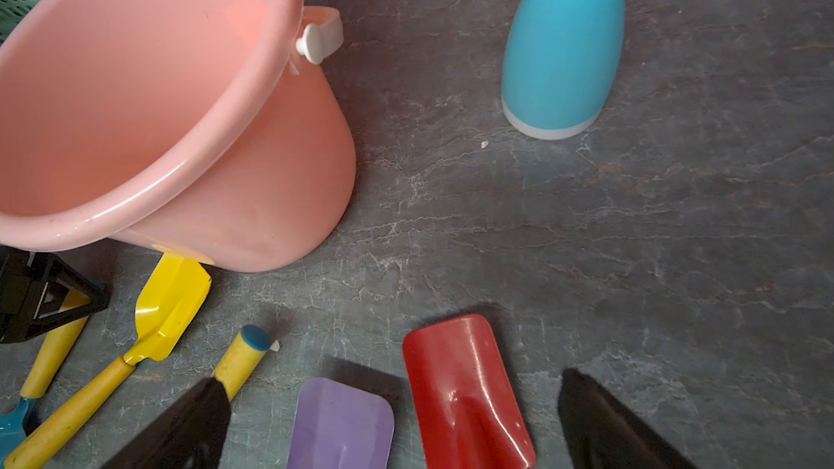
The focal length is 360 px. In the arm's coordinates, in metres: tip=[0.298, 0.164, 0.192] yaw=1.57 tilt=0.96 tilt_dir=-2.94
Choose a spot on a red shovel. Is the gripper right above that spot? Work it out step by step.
Red shovel: pixel (478, 447)
Where the gripper would land: (460, 393)
Error right in the image ≈ 0.009 m
Error up in the image ≈ -0.029 m
Image right, in the arm's axes = (cos(yaw), sin(yaw)) = (cos(1.57), sin(1.57)) = (0.001, 1.000)
Image up, in the arm's axes = (-sin(yaw), cos(yaw)) = (-1.000, 0.001)
Move = error right × image right + error up × image up = 0.009 × (0.001, 1.000) + (-0.029) × (-1.000, 0.001) = (0.029, 0.009) m
New position = tip + move = (0.298, 0.164) + (0.029, 0.009) = (0.327, 0.173) m
Distance to move = √(0.029² + 0.009²) = 0.030 m
Lined up (within 0.02 m)? 0.030 ≥ 0.02, so no
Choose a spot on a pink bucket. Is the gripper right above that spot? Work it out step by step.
Pink bucket: pixel (153, 124)
Where the gripper would land: (460, 393)
Error right in the image ≈ -0.225 m
Error up in the image ≈ 0.184 m
Image right, in the arm's axes = (cos(yaw), sin(yaw)) = (cos(1.57), sin(1.57)) = (0.001, 1.000)
Image up, in the arm's axes = (-sin(yaw), cos(yaw)) = (-1.000, 0.001)
Move = error right × image right + error up × image up = -0.225 × (0.001, 1.000) + 0.184 × (-1.000, 0.001) = (-0.184, -0.225) m
New position = tip + move = (0.298, 0.164) + (-0.184, -0.225) = (0.114, -0.061) m
Distance to move = √((-0.184)² + (-0.225)²) = 0.291 m
Lined up (within 0.02 m)? 0.291 ≥ 0.02, so no
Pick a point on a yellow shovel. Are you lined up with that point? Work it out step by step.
Yellow shovel: pixel (174, 292)
Where the gripper would land: (460, 393)
Error right in the image ≈ -0.256 m
Error up in the image ≈ 0.077 m
Image right, in the arm's axes = (cos(yaw), sin(yaw)) = (cos(1.57), sin(1.57)) = (0.001, 1.000)
Image up, in the arm's axes = (-sin(yaw), cos(yaw)) = (-1.000, 0.001)
Move = error right × image right + error up × image up = -0.256 × (0.001, 1.000) + 0.077 × (-1.000, 0.001) = (-0.077, -0.256) m
New position = tip + move = (0.298, 0.164) + (-0.077, -0.256) = (0.221, -0.092) m
Distance to move = √((-0.077)² + (-0.256)²) = 0.267 m
Lined up (within 0.02 m)? 0.267 ≥ 0.02, so no
